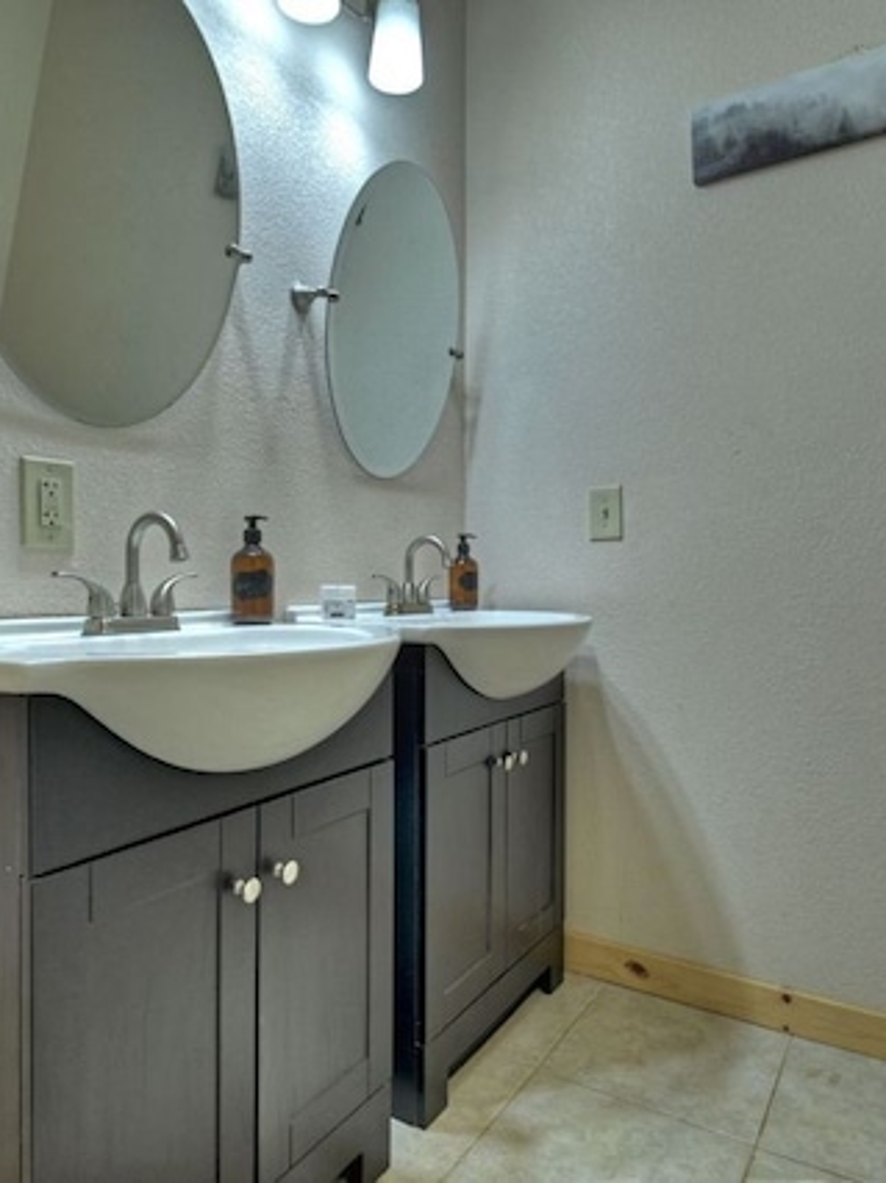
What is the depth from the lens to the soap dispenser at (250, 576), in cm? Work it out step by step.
Edge pixels: (253, 514), (253, 623)
Real span across the view ≈ 17.9 cm
Apparent span = 623 - 514 = 109 px
Focal length ≈ 790 px
Depth = focal length * real span / apparent span = 790 * 17.9 / 109 = 129.7 cm
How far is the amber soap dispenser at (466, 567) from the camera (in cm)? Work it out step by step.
Edge pixels: (464, 532), (464, 611)
Real span across the view ≈ 17.2 cm
Apparent span = 611 - 532 = 79 px
Depth = focal length * real span / apparent span = 790 * 17.2 / 79 = 172.0 cm
